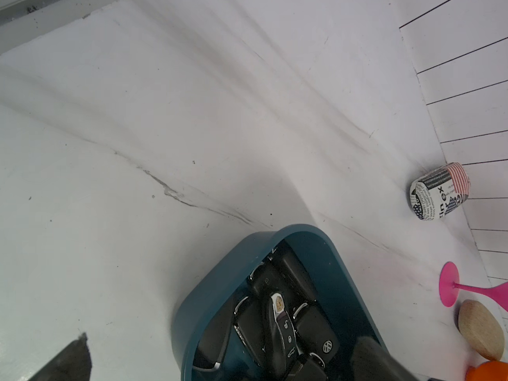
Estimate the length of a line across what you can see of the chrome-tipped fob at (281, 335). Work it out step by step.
Actual span ≈ 2.9 cm
Opposite edges: (264, 336), (295, 335)
Apparent span = √((295 - 264)² + (336 - 335)²) = 31 px
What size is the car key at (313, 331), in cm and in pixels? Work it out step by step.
Actual span ≈ 6.4 cm
Opposite edges: (299, 308), (330, 360)
Apparent span = √((330 - 299)² + (360 - 308)²) = 61 px
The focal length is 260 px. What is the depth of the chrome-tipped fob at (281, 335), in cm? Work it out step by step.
Distance = focal length × actual span / apparent span = 260 × 2.9 / 31 = 24.3 cm
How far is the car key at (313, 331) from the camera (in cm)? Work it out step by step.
Distance = focal length × actual span / apparent span = 260 × 6.4 / 61 = 27.3 cm
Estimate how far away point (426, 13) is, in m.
0.401
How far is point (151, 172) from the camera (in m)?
0.219
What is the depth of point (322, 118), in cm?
32.2
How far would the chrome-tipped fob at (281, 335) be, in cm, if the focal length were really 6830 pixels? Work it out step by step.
Distance = focal length × actual span / apparent span = 6830 × 2.9 / 31 = 638.9 cm
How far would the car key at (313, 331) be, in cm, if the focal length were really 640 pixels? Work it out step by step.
Distance = focal length × actual span / apparent span = 640 × 6.4 / 61 = 67.1 cm
